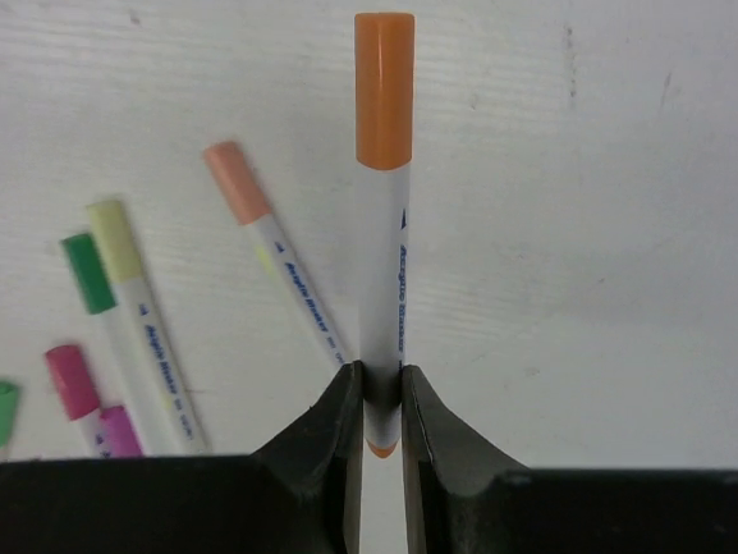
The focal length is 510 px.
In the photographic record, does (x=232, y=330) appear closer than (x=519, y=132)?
No

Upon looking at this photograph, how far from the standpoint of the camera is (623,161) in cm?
19.7

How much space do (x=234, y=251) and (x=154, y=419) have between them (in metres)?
0.087

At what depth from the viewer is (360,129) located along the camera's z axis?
0.106 meters

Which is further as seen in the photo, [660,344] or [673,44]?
[660,344]

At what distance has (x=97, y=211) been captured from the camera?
0.645ft

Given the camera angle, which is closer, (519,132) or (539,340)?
(519,132)

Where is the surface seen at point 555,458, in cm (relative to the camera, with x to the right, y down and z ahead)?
(9.1, 8.8, 23.8)

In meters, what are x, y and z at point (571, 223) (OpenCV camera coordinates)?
(0.083, -0.022, 0.204)

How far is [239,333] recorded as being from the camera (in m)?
0.217

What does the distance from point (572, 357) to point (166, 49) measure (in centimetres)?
20.6

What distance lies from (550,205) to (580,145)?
0.025 m

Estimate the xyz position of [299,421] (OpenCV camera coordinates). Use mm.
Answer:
(-13, 28, 96)

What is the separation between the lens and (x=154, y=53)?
0.606ft

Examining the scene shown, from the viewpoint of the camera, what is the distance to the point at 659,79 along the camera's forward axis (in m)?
0.189

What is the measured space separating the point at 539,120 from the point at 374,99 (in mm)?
115

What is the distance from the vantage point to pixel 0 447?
0.746ft

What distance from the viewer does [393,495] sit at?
24.2 cm

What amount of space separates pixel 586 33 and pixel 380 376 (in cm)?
14.8

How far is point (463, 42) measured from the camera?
18.4 centimetres

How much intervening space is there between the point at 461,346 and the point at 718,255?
0.383 feet
